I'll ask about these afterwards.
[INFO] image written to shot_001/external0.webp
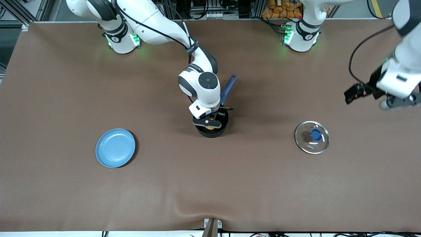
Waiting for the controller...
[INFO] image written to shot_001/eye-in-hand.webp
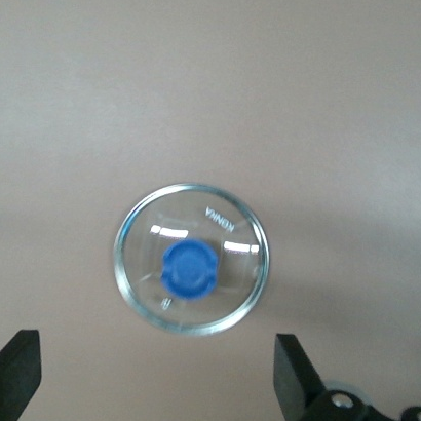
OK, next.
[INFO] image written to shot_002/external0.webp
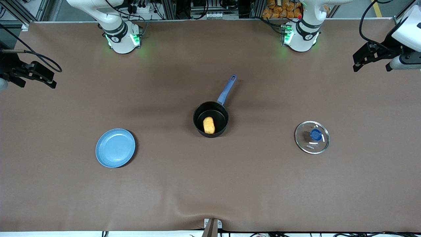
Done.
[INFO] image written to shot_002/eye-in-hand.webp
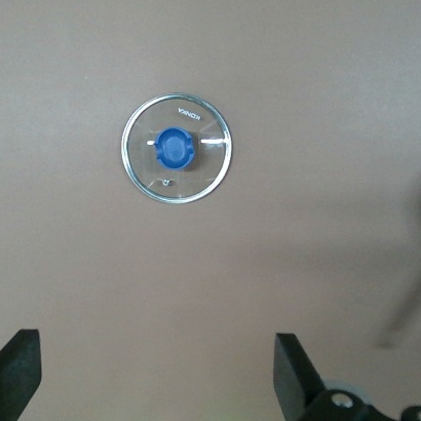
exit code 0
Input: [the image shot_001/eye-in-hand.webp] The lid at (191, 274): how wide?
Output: about 176 mm
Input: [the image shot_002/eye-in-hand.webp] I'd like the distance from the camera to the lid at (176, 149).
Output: about 577 mm
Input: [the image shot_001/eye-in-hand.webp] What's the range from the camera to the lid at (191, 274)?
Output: about 400 mm
